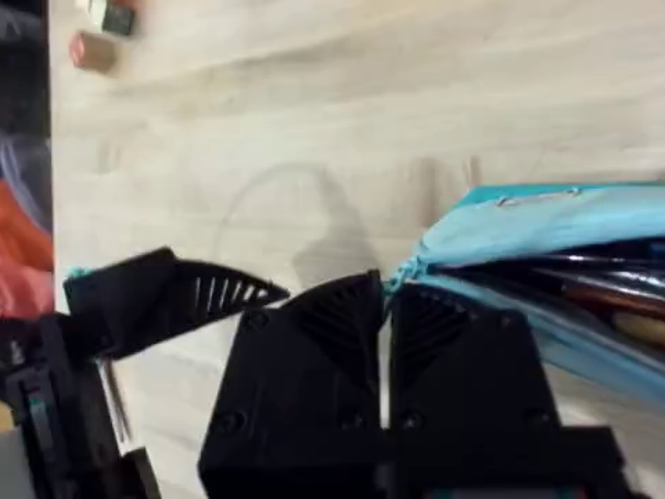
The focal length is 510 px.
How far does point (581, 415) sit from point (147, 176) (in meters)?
0.45

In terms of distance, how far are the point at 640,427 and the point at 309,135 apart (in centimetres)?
29.1

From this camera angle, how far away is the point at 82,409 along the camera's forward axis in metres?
0.23

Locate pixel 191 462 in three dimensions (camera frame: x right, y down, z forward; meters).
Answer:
(-0.135, 0.206, 0.508)

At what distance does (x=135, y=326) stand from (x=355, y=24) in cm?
25.2

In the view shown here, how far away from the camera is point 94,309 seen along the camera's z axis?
0.25 m

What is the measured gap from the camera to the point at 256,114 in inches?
16.94

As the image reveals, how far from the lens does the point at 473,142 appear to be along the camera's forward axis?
0.31 metres

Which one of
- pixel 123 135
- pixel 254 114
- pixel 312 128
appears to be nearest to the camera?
pixel 312 128

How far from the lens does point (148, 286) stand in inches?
10.06

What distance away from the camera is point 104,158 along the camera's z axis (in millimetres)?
592

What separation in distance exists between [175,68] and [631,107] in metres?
0.41

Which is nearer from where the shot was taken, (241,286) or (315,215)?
(241,286)

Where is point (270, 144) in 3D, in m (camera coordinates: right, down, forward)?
(-0.050, -0.086, 0.421)

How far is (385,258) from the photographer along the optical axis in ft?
1.15

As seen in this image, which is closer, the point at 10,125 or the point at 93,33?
the point at 93,33

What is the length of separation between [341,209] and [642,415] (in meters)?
0.23

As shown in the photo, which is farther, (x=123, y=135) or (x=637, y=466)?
(x=123, y=135)

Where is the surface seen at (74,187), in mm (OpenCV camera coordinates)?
(-309, -75, 640)

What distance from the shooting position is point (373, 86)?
35.3cm

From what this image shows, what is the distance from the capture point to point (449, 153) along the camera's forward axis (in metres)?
0.32

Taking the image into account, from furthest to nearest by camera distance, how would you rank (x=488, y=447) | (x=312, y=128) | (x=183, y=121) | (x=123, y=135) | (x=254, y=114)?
(x=123, y=135), (x=183, y=121), (x=254, y=114), (x=312, y=128), (x=488, y=447)

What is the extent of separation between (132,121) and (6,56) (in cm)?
202.6
